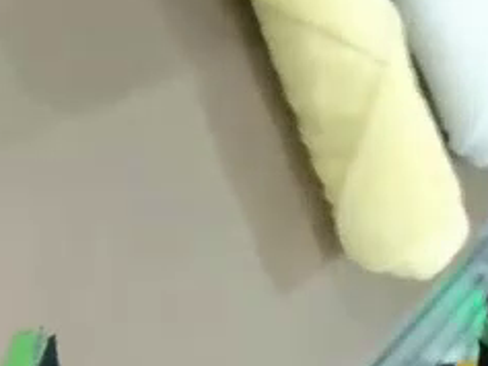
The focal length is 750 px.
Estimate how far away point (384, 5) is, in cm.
42.8
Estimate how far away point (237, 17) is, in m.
0.443
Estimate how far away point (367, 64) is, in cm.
41.3
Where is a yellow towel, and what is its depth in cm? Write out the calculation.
Location: (330, 23)
Edges: (297, 120), (412, 74)
Apparent size = sqrt((412 - 297)^2 + (120 - 74)^2) = 124 px
True size: about 7.2 cm
Depth = focal length * true size / apparent size = 750 * 7.2 / 124 = 43.5 cm
